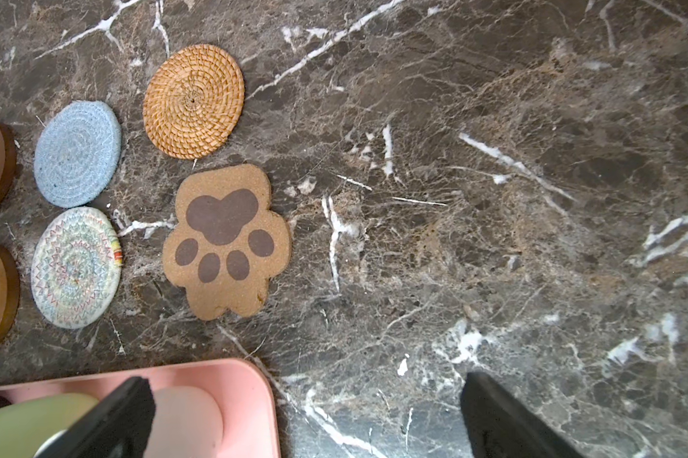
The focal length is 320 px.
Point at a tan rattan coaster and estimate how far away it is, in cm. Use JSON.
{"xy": [194, 97], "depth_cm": 30.6}
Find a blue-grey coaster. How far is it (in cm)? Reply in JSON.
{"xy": [75, 161], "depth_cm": 32.9}
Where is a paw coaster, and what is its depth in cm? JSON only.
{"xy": [229, 245], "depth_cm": 27.4}
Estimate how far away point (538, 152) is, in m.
0.23
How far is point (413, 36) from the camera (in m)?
0.27
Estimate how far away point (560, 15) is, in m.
0.24
